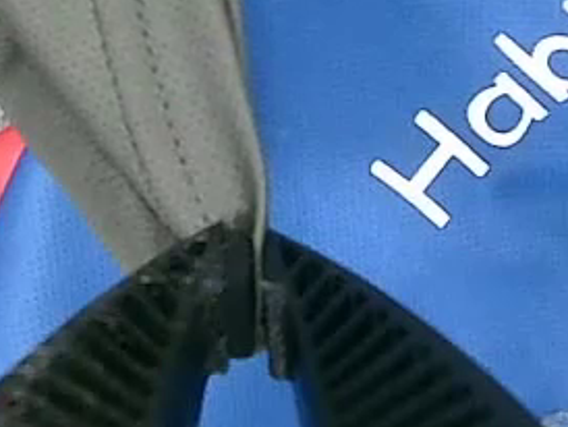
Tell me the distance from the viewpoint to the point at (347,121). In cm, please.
Close to 18 centimetres.
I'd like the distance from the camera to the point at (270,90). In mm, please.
The camera is 179 millimetres from the point at (270,90).
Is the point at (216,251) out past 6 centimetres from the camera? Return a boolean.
True
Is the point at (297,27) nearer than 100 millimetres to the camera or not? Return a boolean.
False
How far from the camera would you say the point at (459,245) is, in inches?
Maybe 8 inches.
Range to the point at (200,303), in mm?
It's 122 millimetres away.
